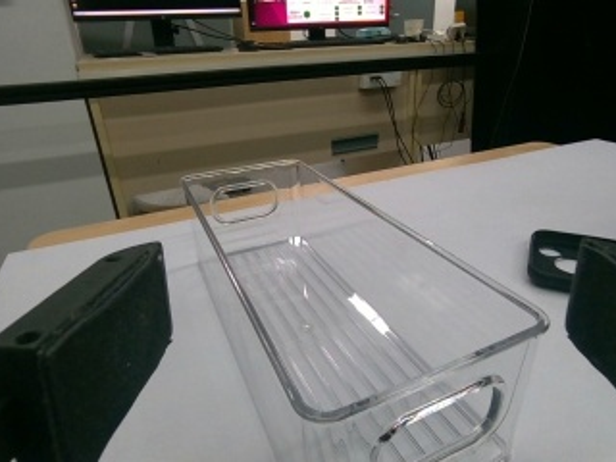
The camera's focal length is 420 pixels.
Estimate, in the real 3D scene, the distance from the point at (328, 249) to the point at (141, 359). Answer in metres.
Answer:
0.255 metres.
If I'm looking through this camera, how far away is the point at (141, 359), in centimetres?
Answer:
8.3 centimetres.
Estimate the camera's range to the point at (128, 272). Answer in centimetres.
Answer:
8.0 centimetres.
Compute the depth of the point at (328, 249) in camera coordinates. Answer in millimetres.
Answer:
333 millimetres.
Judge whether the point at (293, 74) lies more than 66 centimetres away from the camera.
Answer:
Yes.
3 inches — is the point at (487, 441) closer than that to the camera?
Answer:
No.
